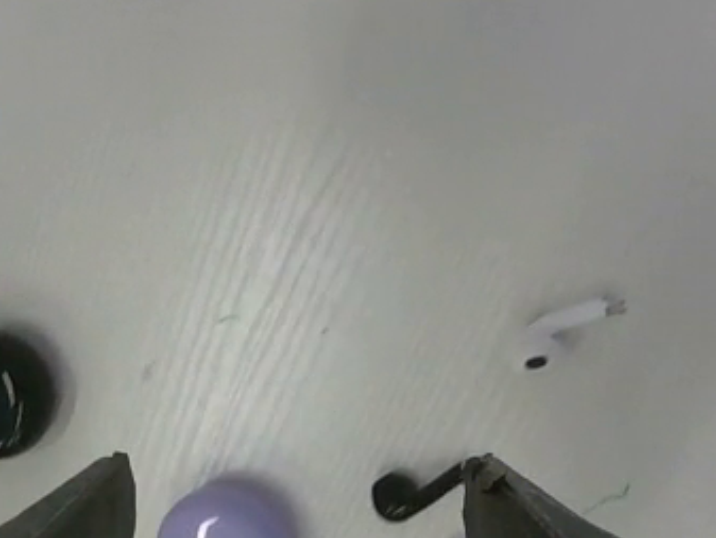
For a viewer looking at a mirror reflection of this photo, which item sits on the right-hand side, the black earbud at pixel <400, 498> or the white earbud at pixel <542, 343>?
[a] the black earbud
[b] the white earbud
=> a
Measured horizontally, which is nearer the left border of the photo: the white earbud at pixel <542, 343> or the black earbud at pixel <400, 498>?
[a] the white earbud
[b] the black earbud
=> b
